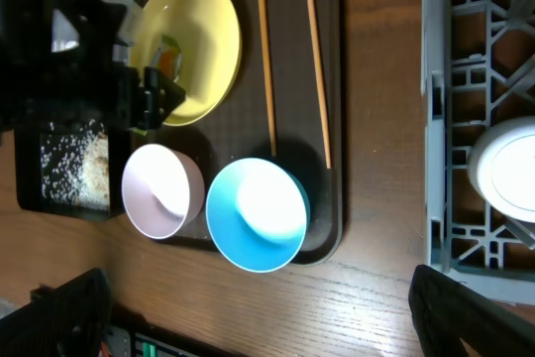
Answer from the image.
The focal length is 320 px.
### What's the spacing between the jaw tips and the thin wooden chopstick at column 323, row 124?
267 millimeters

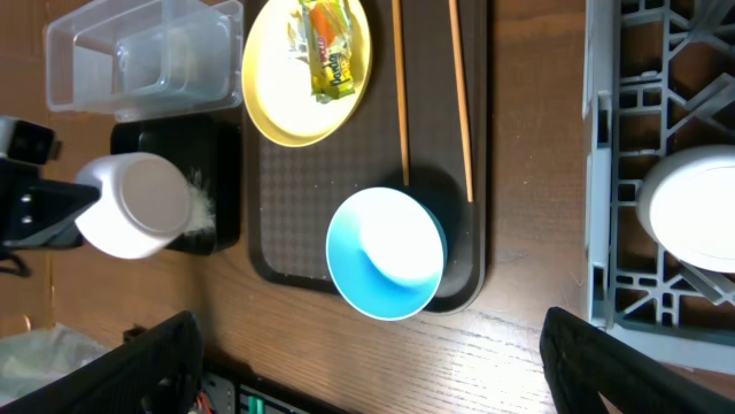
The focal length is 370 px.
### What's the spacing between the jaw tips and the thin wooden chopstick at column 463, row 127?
276 millimeters

